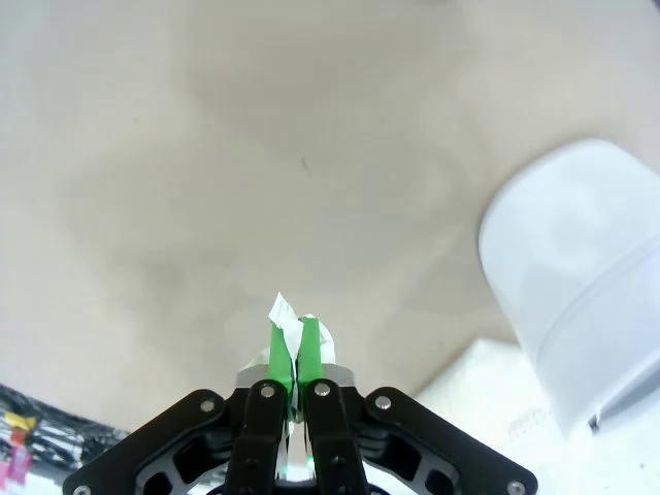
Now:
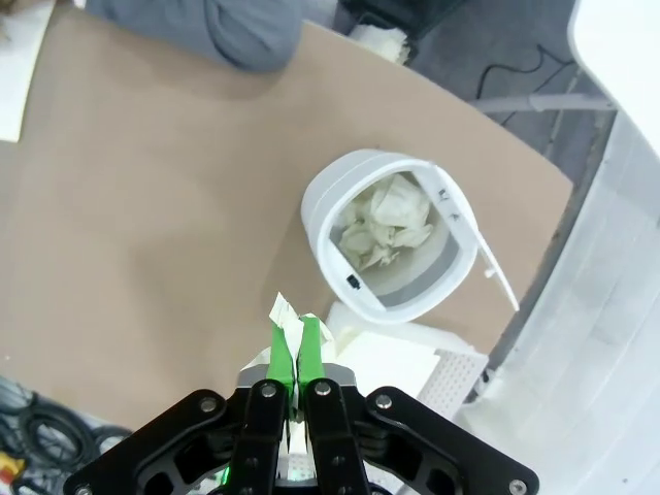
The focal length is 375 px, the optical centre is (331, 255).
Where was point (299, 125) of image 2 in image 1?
[521, 69]
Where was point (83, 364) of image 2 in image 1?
[97, 390]
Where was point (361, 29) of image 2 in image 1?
out of view
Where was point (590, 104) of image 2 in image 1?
out of view
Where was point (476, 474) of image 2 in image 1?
on the gripper
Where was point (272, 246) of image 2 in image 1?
[420, 272]
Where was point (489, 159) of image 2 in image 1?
out of view
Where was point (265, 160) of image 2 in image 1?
[446, 126]
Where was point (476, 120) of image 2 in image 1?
out of view
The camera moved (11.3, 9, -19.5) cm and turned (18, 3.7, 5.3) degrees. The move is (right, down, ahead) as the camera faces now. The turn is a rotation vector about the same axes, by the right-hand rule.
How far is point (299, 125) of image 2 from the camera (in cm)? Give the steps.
Same point in image 1: (521, 69)
Lens distortion: too large to triangulate
Depth by eye ≈ 38.1 cm
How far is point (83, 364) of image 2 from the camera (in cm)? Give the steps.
Same point in image 1: (97, 390)
Lens distortion: too large to triangulate
Depth by eye ≈ 42.7 cm
